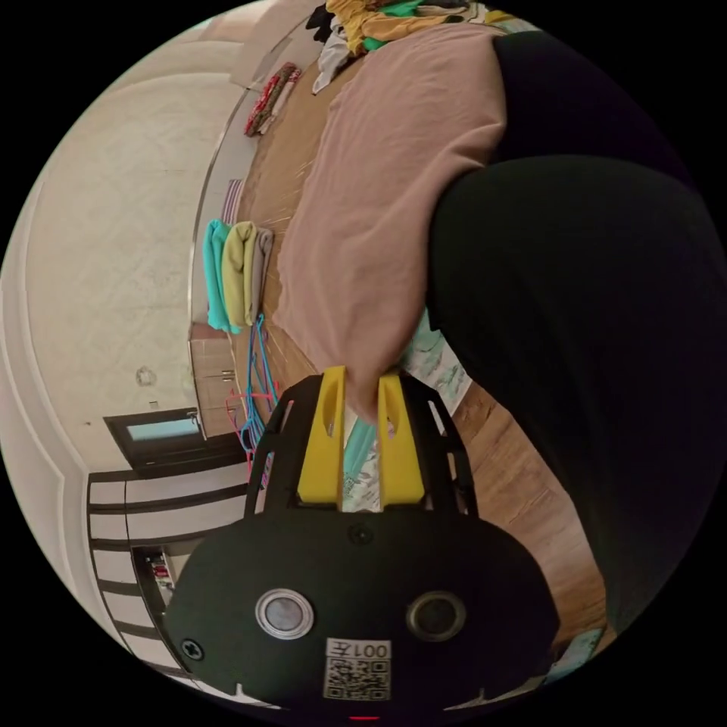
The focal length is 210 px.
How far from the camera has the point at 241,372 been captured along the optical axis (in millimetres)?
808

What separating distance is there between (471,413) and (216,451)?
2.941m

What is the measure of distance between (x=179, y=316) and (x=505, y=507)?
228.9cm

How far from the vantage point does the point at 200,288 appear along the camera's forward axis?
129.3 centimetres

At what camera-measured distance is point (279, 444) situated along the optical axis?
0.247ft

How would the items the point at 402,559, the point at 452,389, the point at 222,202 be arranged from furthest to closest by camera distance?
1. the point at 222,202
2. the point at 452,389
3. the point at 402,559

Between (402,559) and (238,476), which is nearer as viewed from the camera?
(402,559)

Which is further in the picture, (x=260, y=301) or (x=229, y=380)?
(x=229, y=380)

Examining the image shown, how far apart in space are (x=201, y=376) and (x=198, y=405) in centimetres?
28.5

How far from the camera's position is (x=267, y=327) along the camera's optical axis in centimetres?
40.2

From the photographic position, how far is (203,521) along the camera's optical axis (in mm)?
1486

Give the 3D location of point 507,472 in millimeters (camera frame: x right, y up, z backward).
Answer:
(409, -304, -511)

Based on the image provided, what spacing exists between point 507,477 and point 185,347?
2.268 m

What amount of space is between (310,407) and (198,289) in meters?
1.886

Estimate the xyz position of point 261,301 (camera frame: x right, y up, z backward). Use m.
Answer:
(-0.244, 0.155, -0.436)

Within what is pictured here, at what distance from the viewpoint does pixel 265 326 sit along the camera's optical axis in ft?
1.361

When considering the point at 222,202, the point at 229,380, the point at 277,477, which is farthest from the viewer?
the point at 229,380

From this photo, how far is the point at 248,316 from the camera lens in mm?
427

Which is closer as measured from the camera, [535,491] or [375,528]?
[375,528]

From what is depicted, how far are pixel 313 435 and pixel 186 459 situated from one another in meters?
3.126

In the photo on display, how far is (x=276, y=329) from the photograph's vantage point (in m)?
0.354

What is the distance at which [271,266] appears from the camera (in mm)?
372

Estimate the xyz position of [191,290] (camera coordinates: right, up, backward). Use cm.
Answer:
(-138.2, 61.6, -126.0)
